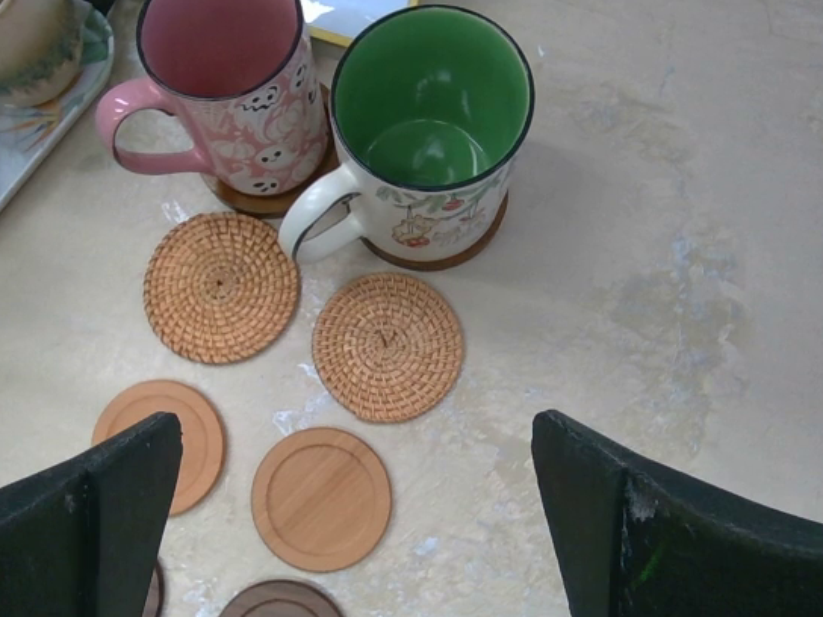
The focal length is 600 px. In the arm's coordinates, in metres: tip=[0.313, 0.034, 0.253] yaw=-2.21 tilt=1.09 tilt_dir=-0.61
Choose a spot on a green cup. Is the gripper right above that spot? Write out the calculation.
Green cup: pixel (428, 102)
Where the gripper would land: (384, 454)
Gap right in the image: about 0.033 m
Gap up in the image: about 0.217 m
Image right, in the arm's axes = (cos(yaw), sin(yaw)) = (cos(-2.21), sin(-2.21)) = (-0.597, -0.803)
Image up, in the arm's axes = (-sin(yaw), cos(yaw)) = (0.803, -0.597)
Move = gap right * image right + gap up * image up = 0.033 * (-0.597, -0.803) + 0.217 * (0.803, -0.597) = (0.155, -0.156) m
Goal = tip + move = (0.313, 0.034) + (0.155, -0.156) = (0.468, -0.122) m
Length of the move = sqrt(0.155^2 + (-0.156)^2) = 0.220 m
Lined up (within 0.02 m)? 0.220 >= 0.02, so no
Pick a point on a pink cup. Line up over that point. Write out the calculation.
Pink cup: pixel (229, 64)
Where the gripper would land: (384, 454)
Gap right in the image: about -0.083 m
Gap up in the image: about 0.221 m
Image right, in the arm's axes = (cos(yaw), sin(yaw)) = (cos(-2.21), sin(-2.21)) = (-0.597, -0.803)
Image up, in the arm's axes = (-sin(yaw), cos(yaw)) = (0.803, -0.597)
Move = gap right * image right + gap up * image up = -0.083 * (-0.597, -0.803) + 0.221 * (0.803, -0.597) = (0.227, -0.065) m
Goal = tip + move = (0.313, 0.034) + (0.227, -0.065) = (0.540, -0.031) m
Length of the move = sqrt(0.227^2 + (-0.065)^2) = 0.236 m
Lined up before moving (within 0.02 m)? 0.236 >= 0.02, so no
